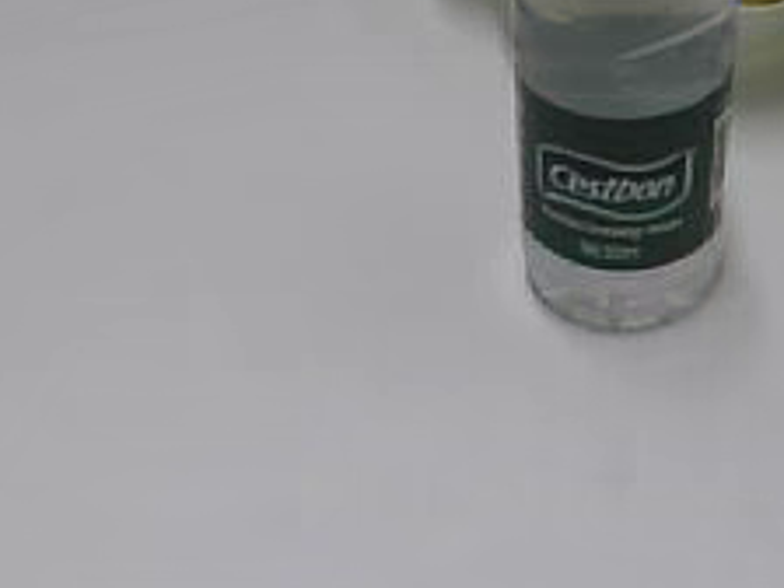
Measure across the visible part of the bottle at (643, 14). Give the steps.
True size ≈ 5.5 cm
Edge pixels: (512, 14), (736, 14)
Size in pixels = 736 - 512 = 224 px
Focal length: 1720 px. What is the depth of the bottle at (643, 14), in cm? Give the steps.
Depth = focal length × true size / size in pixels = 1720 × 5.5 / 224 = 42.2 cm
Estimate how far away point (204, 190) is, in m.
0.536
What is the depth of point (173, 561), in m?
0.432
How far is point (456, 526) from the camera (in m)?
0.438
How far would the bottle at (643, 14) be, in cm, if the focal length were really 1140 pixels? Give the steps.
Depth = focal length × true size / size in pixels = 1140 × 5.5 / 224 = 28.0 cm
